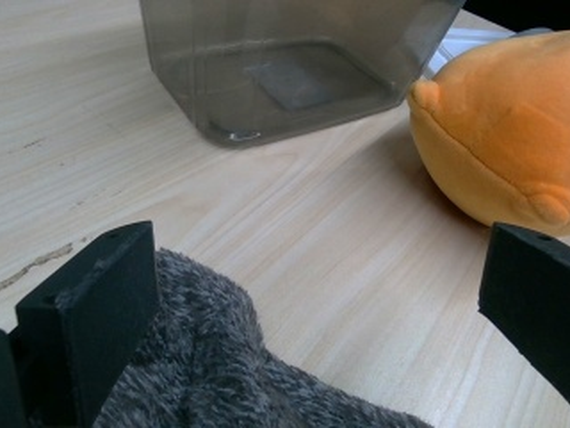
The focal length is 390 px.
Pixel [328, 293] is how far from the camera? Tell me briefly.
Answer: The camera sees pixel [328, 293] at a depth of 197 millimeters.
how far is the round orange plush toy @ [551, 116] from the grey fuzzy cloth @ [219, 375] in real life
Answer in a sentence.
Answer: A straight line from the grey fuzzy cloth @ [219, 375] to the round orange plush toy @ [551, 116] would be 190 millimeters long.
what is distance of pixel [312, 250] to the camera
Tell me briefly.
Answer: Pixel [312, 250] is at a depth of 214 millimeters.
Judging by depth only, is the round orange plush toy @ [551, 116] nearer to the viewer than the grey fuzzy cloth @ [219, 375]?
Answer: No.
